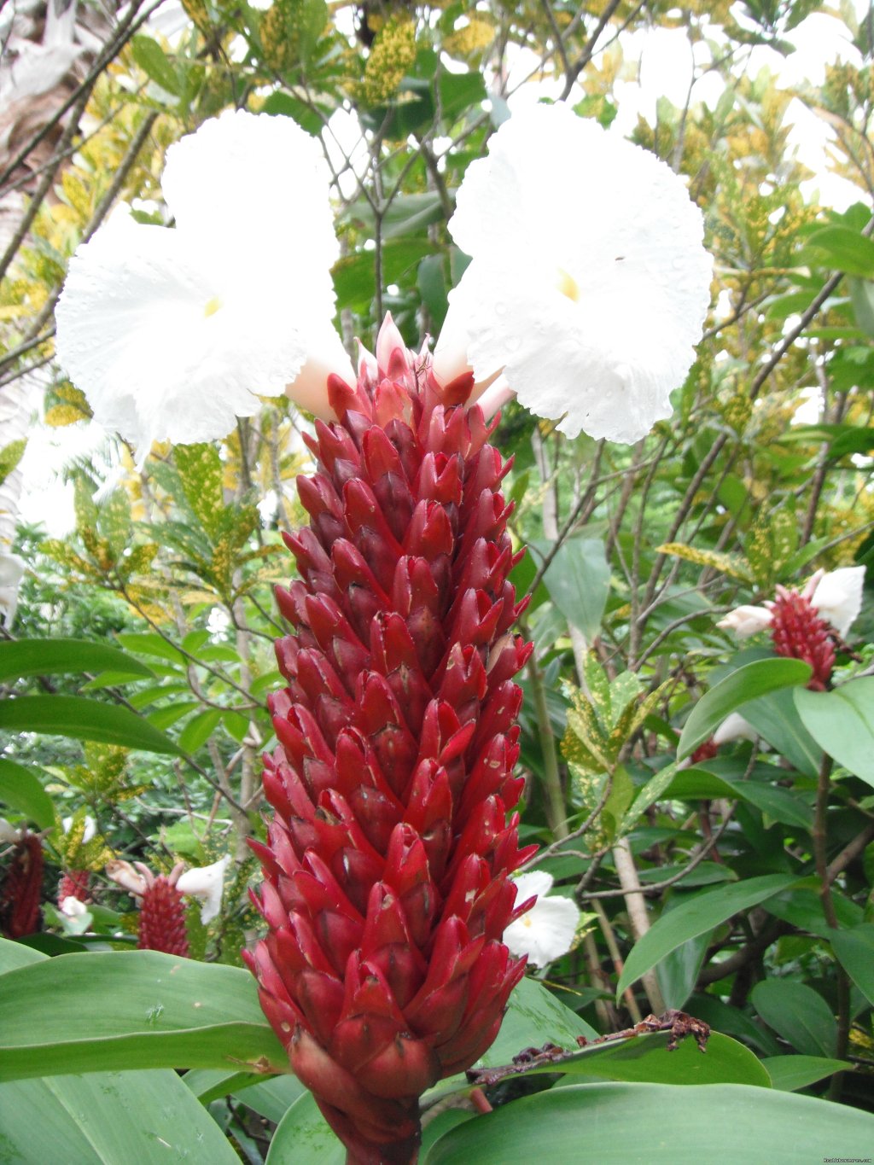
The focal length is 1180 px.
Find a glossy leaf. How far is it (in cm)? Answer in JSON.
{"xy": [696, 921], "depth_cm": 43.5}
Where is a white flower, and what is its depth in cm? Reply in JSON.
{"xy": [210, 290], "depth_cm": 29.5}
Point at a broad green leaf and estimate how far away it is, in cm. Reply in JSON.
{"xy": [668, 1063], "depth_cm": 29.5}
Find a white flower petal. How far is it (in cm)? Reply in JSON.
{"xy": [577, 274], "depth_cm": 28.6}
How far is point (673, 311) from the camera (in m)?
0.293
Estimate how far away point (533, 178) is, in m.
0.280
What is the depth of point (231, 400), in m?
0.284
